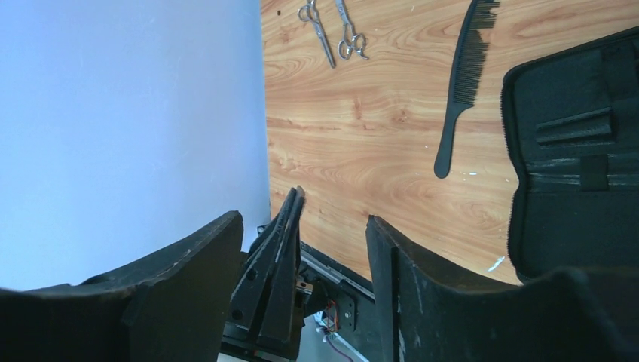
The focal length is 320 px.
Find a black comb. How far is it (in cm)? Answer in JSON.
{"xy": [469, 59], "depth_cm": 35.5}
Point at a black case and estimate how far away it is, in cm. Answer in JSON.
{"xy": [571, 90], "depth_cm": 27.2}
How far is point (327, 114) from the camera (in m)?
0.579
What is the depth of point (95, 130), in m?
0.648
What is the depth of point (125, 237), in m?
0.714
